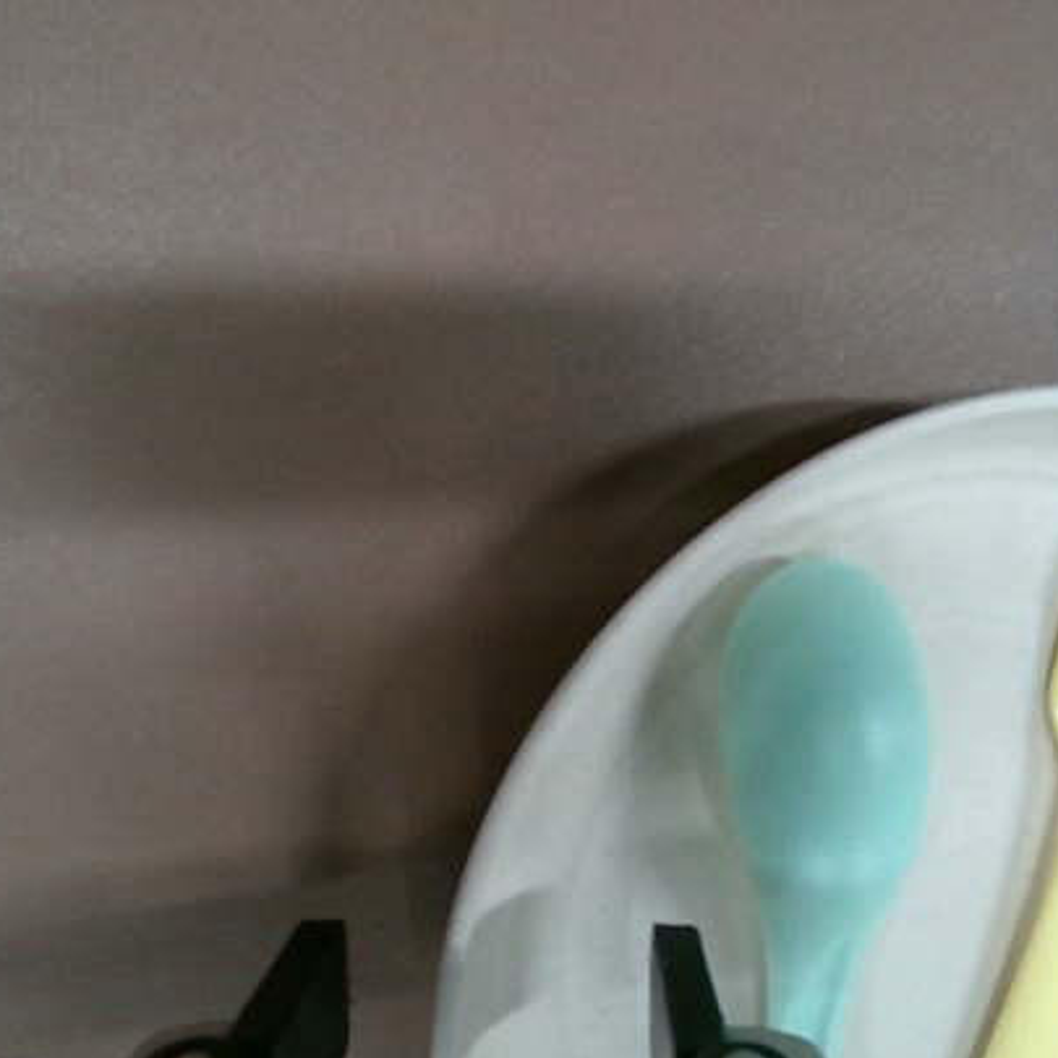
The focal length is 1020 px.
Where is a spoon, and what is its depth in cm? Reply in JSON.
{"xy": [821, 680], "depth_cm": 15.6}
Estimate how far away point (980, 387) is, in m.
0.178
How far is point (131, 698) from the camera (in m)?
0.151
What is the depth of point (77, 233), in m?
0.135
